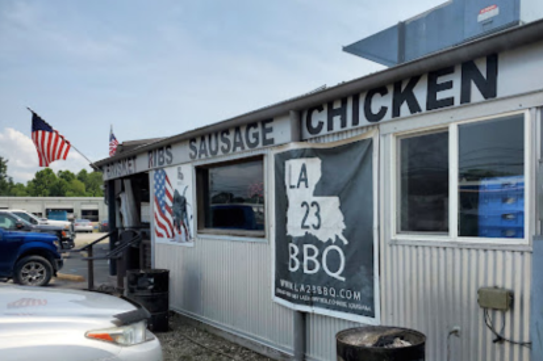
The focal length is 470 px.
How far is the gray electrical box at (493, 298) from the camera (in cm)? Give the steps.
Edge pixels: (477, 296), (513, 300)
Physical size: about 28.4 cm
Size in the image = sqrt((513 - 477)^2 + (300 - 296)^2) = 36 px
Distance = focal length * physical size / size in the image = 470 * 28.4 / 36 = 370.8 cm
